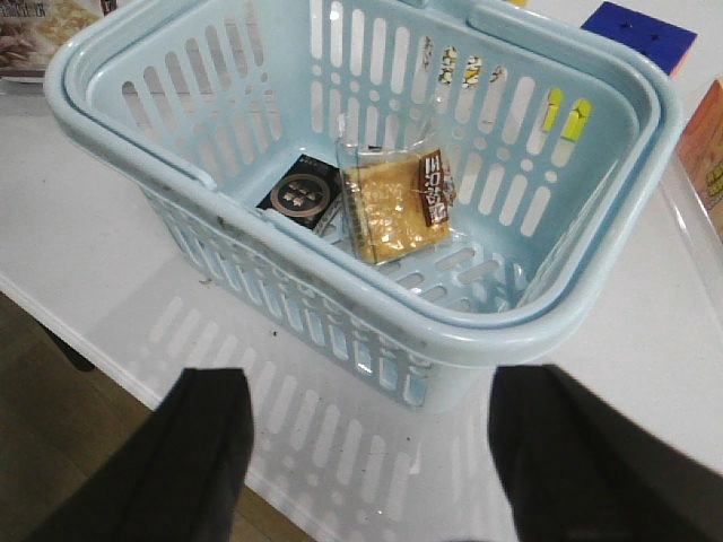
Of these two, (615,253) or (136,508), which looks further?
(615,253)

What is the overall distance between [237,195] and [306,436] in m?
0.218

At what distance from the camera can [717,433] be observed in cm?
38.5

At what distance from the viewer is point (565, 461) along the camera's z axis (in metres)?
0.087

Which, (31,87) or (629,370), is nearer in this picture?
(629,370)

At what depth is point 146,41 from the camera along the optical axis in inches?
13.69

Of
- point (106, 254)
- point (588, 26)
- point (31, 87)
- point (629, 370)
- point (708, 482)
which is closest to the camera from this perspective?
point (708, 482)

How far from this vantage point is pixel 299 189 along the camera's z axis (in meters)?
0.463

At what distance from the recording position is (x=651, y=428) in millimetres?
387

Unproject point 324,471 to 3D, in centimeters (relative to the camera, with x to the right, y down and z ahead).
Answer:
(-2.2, 14.1, 36.9)

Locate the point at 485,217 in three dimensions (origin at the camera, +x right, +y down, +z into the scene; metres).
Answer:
(0.105, -0.033, 0.458)

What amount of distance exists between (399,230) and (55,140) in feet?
1.168

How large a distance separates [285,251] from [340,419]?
0.187m

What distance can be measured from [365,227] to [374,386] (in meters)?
0.116

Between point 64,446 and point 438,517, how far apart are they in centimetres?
106.2

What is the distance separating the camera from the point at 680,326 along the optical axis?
432 mm

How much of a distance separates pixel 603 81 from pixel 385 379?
0.748 feet

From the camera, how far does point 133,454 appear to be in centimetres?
8.5

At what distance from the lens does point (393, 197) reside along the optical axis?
0.415m

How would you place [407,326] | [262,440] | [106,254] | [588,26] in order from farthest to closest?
[588,26] → [106,254] → [262,440] → [407,326]

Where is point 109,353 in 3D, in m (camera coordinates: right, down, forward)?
(-0.185, 0.071, 0.416)

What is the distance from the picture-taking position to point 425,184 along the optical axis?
415 mm

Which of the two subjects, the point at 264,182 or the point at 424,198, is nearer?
the point at 424,198
